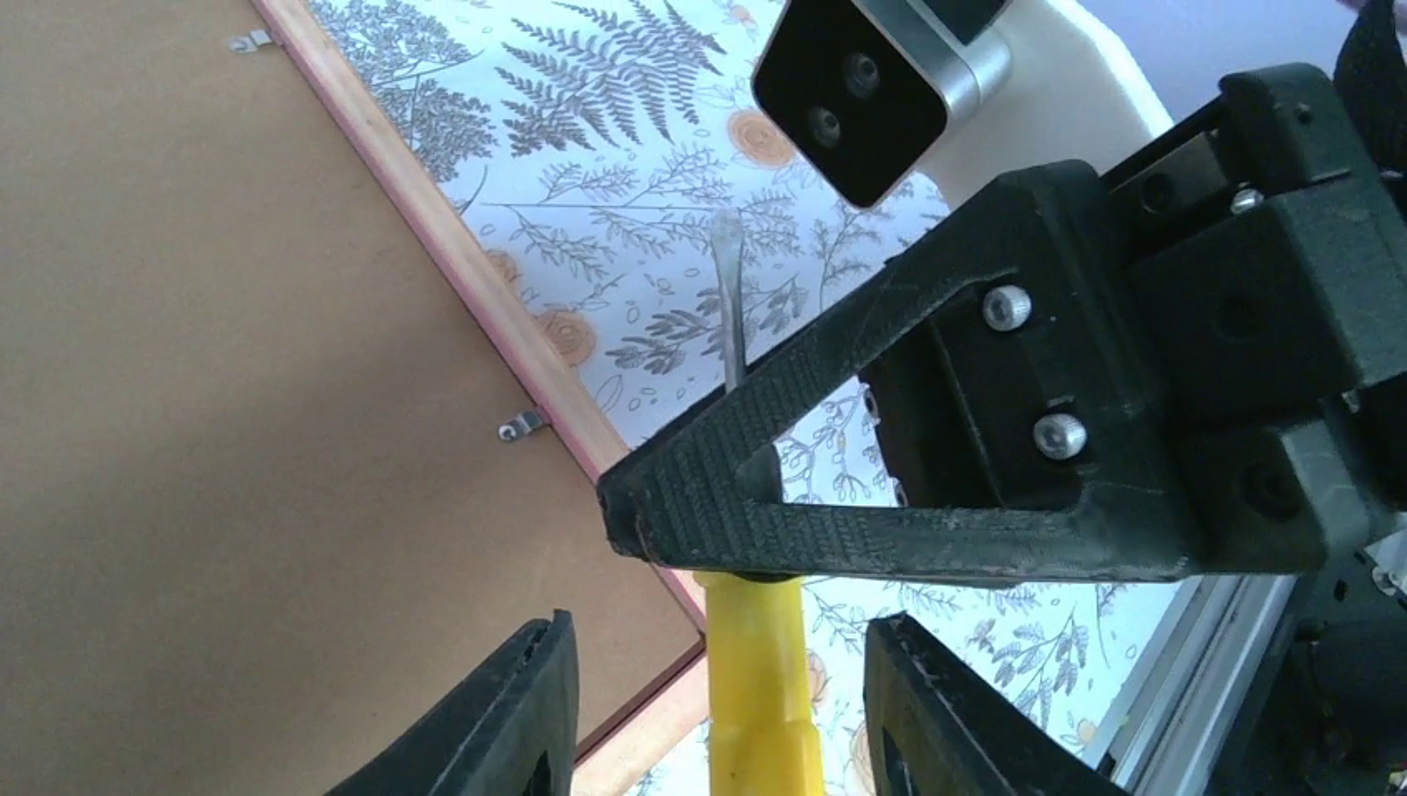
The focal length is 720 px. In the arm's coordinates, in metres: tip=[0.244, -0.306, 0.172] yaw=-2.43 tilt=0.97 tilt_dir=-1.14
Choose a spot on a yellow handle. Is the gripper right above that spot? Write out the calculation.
Yellow handle: at (764, 738)
Going straight down, the gripper lands at: (536, 719)
Gap right in the image ≈ 0.011 m
Gap up in the image ≈ -0.010 m
Image right, in the arm's axes = (cos(yaw), sin(yaw)) = (cos(-2.43), sin(-2.43)) = (-0.757, -0.653)
Image up, in the arm's axes = (-sin(yaw), cos(yaw)) = (0.653, -0.757)
Move = gap right × image right + gap up × image up = 0.011 × (-0.757, -0.653) + (-0.010) × (0.653, -0.757) = (-0.015, 0.000) m
Goal = tip + move = (0.244, -0.306) + (-0.015, 0.000) = (0.229, -0.306) m
Distance to move = √((-0.015)² + 0.000²) = 0.015 m
Lined up (within 0.02 m)? 0.015 < 0.02, so yes
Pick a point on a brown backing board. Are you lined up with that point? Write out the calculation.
Brown backing board: at (286, 539)
Going straight down, the gripper lands at: (536, 719)
Gap right in the image ≈ -0.082 m
Gap up in the image ≈ 0.049 m
Image right, in the arm's axes = (cos(yaw), sin(yaw)) = (cos(-2.43), sin(-2.43)) = (-0.757, -0.653)
Image up, in the arm's axes = (-sin(yaw), cos(yaw)) = (0.653, -0.757)
Move = gap right × image right + gap up × image up = -0.082 × (-0.757, -0.653) + 0.049 × (0.653, -0.757) = (0.094, 0.016) m
Goal = tip + move = (0.244, -0.306) + (0.094, 0.016) = (0.338, -0.290) m
Distance to move = √(0.094² + 0.016²) = 0.095 m
Lined up (within 0.02 m)? 0.095 ≥ 0.02, so no
